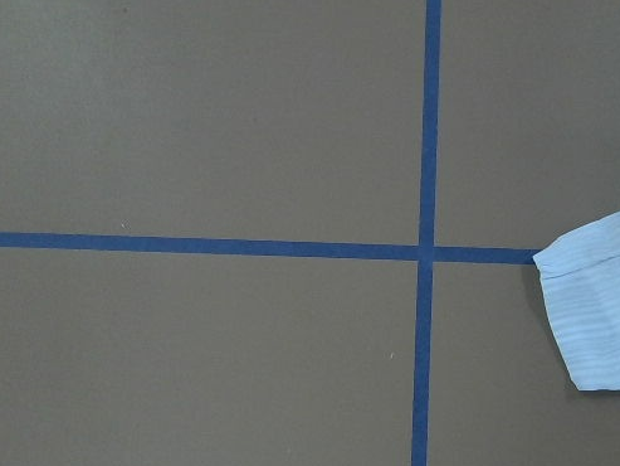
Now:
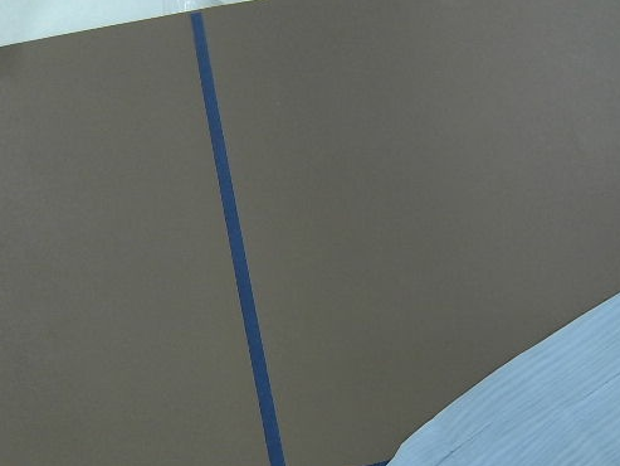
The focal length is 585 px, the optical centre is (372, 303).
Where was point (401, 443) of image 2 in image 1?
[560, 235]
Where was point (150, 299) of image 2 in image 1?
[332, 19]
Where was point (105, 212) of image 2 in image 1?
out of view
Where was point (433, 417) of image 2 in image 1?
[599, 219]
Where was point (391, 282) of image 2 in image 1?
[594, 65]
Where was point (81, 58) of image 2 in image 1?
out of view
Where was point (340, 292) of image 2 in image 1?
[535, 62]
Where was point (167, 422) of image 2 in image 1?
[327, 153]
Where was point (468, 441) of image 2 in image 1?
out of view
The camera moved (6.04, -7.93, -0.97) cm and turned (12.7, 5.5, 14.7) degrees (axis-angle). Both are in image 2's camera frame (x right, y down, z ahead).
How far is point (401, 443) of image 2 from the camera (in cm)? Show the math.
Same point in image 1: (560, 235)
Lens distortion: small
Without the rotation = (560, 235) rotated by (-12.7, -5.5, -14.7) degrees = (493, 327)
Shift in y = 327 − 443 = -116 px
Pixels from centre = 327 − 303 = 24 px
Depth = (focal length × move down − pixels from centre × move ahead) / shift = (585 × (-7.93) − 24 × (-0.97)) / (-116) = (-4639.05 − (-23.28)) / (-116) = -4615.77 / (-116) = 39.8 cm
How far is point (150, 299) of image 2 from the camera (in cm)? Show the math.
Same point in image 1: (332, 19)
Lens distortion: small
Without the rotation = (332, 19) rotated by (-12.7, -5.5, -14.7) degrees = (229, 186)
Shift in y = 186 − 299 = -113 px
Pixels from centre = 186 − 303 = -117 px
Depth = (focal length × move down − pixels from centre × move ahead) / shift = (585 × (-7.93) − (-117) × (-0.97)) / (-113) = (-4639.05 − 113.49) / (-113) = -4752.54 / (-113) = 42.1 cm
